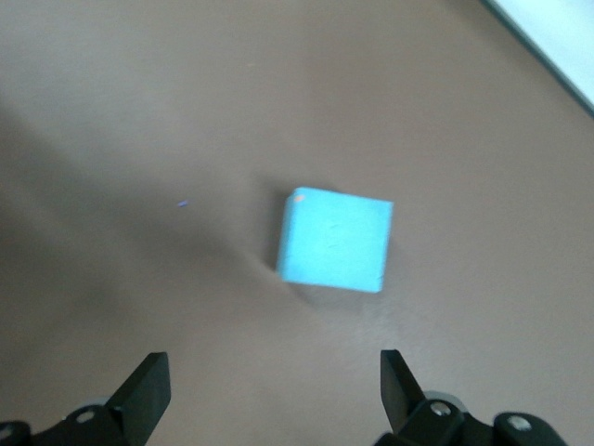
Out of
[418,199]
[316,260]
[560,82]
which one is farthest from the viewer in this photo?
[560,82]

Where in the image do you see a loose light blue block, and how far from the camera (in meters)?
(334,240), 0.225 meters

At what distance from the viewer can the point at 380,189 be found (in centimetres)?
29.1

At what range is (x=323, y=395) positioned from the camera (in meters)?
0.274

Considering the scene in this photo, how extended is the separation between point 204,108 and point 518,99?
268 mm

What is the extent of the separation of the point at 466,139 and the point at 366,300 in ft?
0.525

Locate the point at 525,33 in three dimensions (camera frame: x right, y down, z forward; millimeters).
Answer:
(201, -169, 315)

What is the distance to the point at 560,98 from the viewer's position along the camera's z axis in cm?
31.6

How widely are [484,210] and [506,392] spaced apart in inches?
5.97

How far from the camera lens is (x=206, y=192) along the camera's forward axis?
0.897 ft

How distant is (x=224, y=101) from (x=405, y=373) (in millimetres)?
233

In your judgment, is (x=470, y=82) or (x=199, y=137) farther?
(x=470, y=82)

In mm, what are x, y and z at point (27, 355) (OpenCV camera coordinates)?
(-190, 92, 249)

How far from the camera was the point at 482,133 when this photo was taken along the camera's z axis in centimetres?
30.5

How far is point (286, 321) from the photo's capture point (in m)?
0.275

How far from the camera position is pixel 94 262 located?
25.9 centimetres

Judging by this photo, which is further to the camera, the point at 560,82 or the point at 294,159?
the point at 560,82

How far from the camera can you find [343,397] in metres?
0.276
